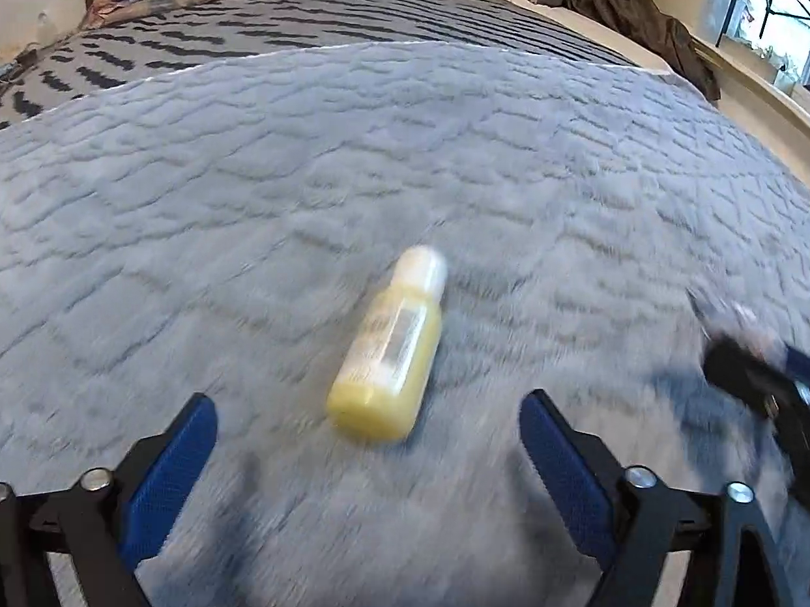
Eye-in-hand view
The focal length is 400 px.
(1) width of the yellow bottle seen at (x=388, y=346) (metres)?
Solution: 0.029 m
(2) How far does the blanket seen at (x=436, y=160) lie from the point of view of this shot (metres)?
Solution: 0.259 m
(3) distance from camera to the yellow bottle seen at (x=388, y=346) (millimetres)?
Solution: 135 mm
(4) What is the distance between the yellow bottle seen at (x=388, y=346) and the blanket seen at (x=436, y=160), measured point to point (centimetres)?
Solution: 16.7 cm
